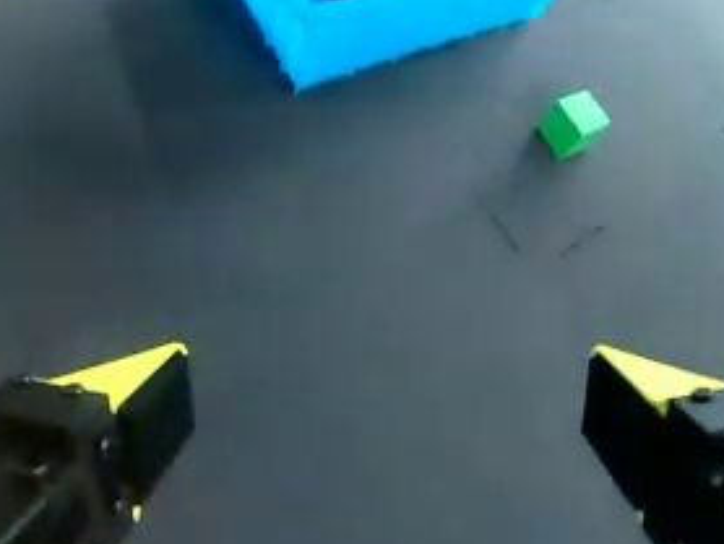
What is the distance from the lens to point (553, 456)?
0.268 meters

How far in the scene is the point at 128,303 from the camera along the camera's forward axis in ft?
0.837

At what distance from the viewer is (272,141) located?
30.2 cm

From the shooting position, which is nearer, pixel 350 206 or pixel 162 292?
pixel 162 292

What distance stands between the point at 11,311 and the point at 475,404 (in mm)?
238

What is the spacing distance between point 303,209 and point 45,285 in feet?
0.473

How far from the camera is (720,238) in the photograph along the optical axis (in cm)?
34.4

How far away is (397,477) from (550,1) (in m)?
0.384

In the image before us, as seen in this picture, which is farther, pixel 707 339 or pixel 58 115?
pixel 707 339

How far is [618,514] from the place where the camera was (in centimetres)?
26.0

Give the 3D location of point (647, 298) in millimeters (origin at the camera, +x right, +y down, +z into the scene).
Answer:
(177, 23, 313)

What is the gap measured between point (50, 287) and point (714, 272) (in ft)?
1.355

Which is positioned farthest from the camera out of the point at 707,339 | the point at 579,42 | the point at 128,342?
the point at 579,42

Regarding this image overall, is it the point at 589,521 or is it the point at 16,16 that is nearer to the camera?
the point at 589,521

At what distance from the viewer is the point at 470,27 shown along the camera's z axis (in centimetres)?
34.8

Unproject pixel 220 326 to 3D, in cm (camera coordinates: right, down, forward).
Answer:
(-6.8, 2.8, 26.1)

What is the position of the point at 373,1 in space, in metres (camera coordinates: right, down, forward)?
(0.005, -0.143, 0.266)

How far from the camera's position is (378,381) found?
0.266 meters

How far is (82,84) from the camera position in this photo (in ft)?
0.951

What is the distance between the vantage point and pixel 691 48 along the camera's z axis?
425 millimetres

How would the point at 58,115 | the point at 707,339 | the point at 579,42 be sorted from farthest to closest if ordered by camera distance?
the point at 579,42 → the point at 707,339 → the point at 58,115

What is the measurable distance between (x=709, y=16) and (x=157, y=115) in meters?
0.554
